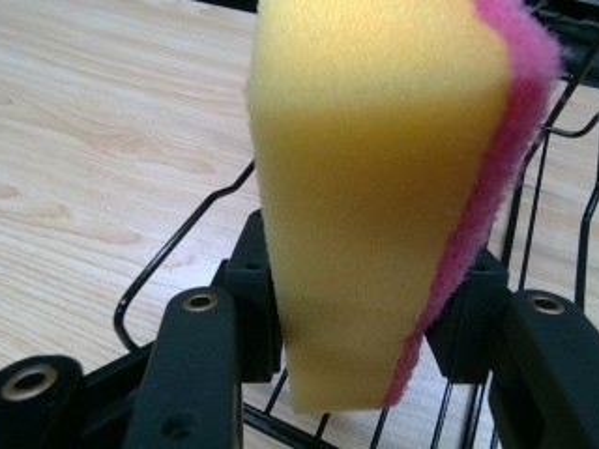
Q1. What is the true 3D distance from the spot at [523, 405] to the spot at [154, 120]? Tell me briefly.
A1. Close to 0.267 m.

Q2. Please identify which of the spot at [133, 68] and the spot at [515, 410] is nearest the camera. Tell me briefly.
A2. The spot at [515, 410], by the look of it.

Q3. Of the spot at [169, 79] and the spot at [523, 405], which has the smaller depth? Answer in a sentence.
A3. The nearer one is the spot at [523, 405].

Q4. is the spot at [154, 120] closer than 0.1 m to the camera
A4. nope

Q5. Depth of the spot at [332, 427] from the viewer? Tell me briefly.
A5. Maybe 0.161 m.

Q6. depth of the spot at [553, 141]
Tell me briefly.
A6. 0.257 m, roughly.

